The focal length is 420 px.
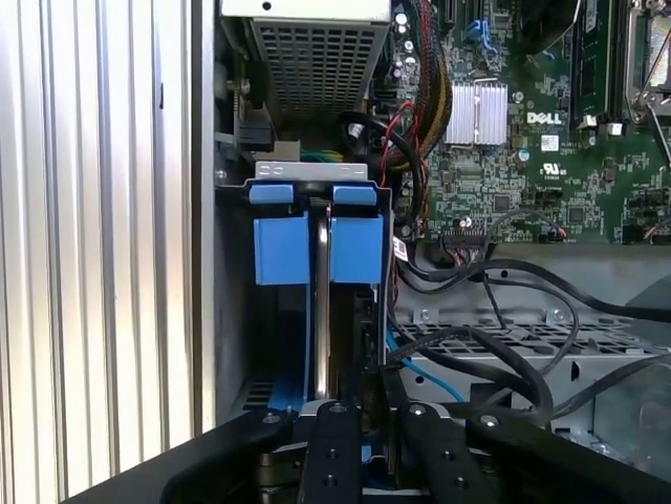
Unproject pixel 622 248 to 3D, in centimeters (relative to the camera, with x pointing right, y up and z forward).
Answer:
(22.8, 0.7, 32.6)

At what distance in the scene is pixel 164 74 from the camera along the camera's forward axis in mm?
311

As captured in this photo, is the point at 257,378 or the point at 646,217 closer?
the point at 257,378

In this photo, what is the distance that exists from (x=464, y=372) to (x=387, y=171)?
12.5 centimetres

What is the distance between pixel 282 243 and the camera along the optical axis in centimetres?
16.4

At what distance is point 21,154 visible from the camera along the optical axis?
30.2cm

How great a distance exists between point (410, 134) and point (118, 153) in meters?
0.217

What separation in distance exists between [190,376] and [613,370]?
0.930 ft

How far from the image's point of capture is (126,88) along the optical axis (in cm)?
30.8

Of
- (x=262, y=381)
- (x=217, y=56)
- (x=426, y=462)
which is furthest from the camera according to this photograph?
(x=262, y=381)

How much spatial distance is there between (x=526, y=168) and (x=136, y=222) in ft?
0.967

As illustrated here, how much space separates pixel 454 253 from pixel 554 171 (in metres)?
0.098

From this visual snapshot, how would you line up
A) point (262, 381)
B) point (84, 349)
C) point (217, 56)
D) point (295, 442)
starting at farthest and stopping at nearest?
point (84, 349) > point (262, 381) > point (217, 56) > point (295, 442)

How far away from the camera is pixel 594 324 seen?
1.022 feet

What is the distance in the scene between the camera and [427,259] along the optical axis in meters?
0.312

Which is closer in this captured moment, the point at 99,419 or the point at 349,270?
the point at 349,270

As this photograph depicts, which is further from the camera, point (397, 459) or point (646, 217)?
point (646, 217)

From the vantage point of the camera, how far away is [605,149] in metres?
0.310

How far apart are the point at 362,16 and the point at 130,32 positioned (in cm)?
23.8

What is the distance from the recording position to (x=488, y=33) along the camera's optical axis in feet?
0.974

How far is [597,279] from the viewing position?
0.327 m

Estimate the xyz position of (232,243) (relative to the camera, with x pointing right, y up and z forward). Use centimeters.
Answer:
(-4.3, 0.6, 17.6)

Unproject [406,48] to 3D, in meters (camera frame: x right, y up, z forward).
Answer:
(0.051, 0.148, 0.292)
